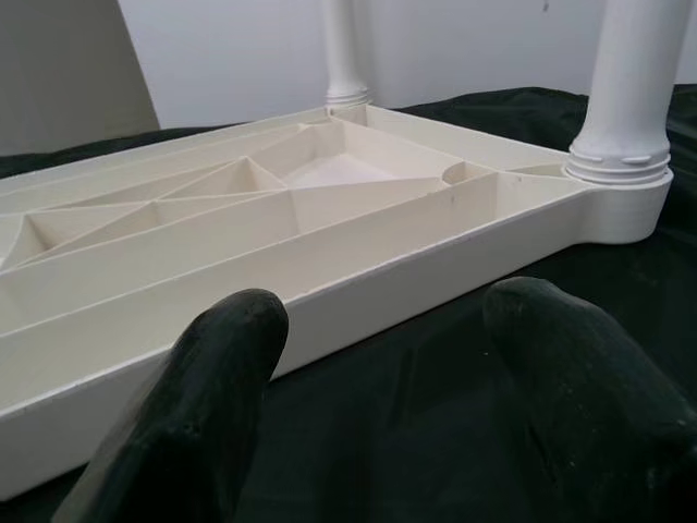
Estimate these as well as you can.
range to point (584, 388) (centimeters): 7
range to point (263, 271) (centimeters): 22
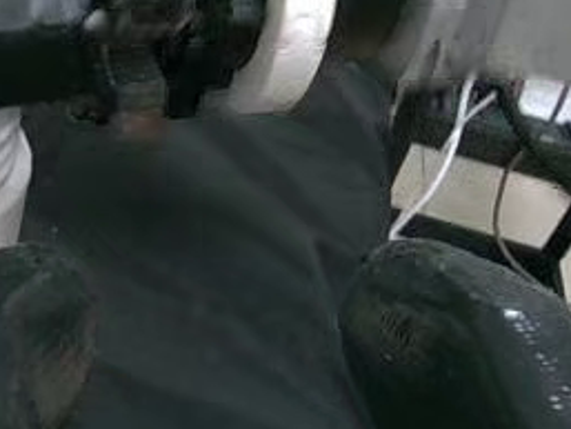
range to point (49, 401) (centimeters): 8
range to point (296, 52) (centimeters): 16
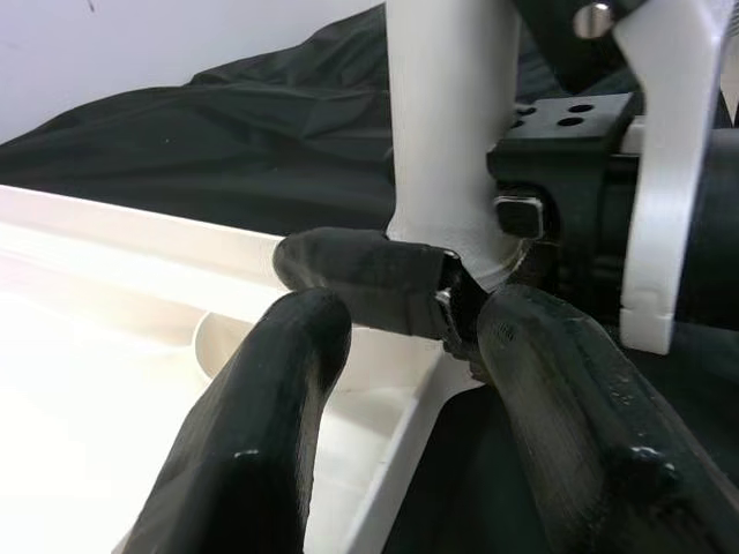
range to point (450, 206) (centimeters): 13
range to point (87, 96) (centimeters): 51
